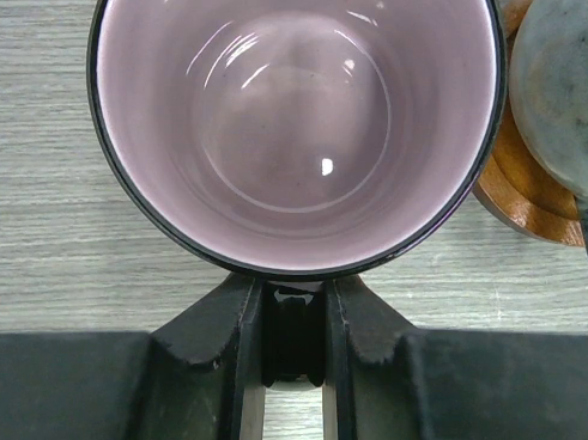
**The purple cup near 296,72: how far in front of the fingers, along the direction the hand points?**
5.1 cm more.

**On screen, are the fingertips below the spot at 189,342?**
No.

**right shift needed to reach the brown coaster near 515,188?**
Yes.

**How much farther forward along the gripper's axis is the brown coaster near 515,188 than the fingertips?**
4.1 cm or so.

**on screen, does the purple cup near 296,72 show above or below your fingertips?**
In the picture, the purple cup near 296,72 is above the fingertips.

